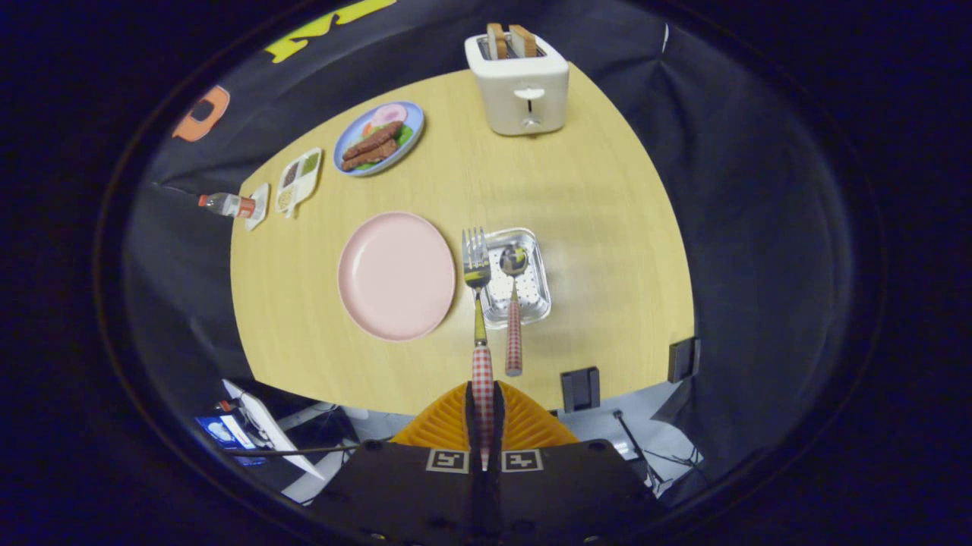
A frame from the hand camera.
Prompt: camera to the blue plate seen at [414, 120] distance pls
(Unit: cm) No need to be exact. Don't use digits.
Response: thirty-five centimetres

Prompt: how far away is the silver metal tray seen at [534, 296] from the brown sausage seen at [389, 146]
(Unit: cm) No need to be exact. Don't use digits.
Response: thirty-seven centimetres

